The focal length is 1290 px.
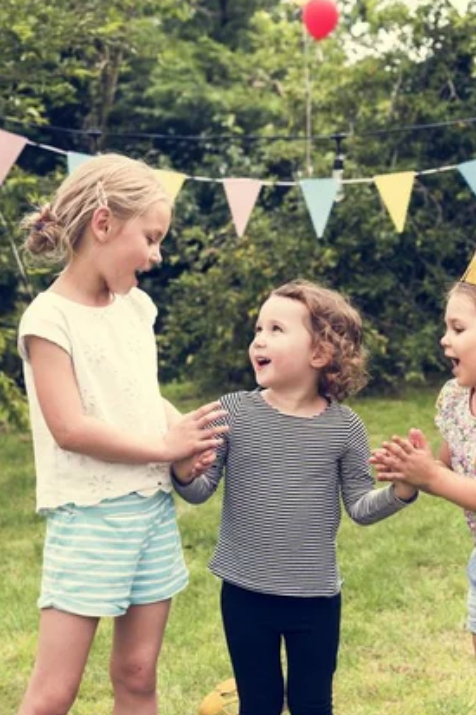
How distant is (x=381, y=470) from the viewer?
9.11ft

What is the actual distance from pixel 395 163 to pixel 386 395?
2.14 meters

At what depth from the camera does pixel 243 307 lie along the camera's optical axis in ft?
39.2

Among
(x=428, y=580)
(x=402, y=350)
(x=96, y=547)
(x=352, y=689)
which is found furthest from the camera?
(x=402, y=350)

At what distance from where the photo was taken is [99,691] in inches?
174

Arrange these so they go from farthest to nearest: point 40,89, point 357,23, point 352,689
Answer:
point 357,23, point 40,89, point 352,689

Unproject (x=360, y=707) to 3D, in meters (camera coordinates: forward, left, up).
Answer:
(4.14, -0.40, -1.14)

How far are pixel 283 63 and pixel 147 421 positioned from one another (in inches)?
448

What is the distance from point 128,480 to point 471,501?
753 millimetres

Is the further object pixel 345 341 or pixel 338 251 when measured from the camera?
pixel 338 251

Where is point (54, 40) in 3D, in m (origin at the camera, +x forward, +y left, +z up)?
(8.92, 1.25, 2.16)

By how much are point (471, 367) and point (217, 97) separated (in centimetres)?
1263

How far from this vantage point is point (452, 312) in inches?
117

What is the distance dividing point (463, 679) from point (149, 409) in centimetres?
201

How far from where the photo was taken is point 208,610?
534 cm

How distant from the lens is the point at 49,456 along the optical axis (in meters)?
2.85

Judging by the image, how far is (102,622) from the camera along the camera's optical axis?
17.6ft

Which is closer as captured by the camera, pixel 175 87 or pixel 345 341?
pixel 345 341

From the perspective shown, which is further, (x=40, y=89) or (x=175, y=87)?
(x=175, y=87)

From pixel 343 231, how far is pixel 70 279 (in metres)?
9.23

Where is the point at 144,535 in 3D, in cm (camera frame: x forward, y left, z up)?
(286, 21, -40)

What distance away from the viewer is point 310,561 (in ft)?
9.66

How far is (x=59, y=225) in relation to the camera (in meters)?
2.88
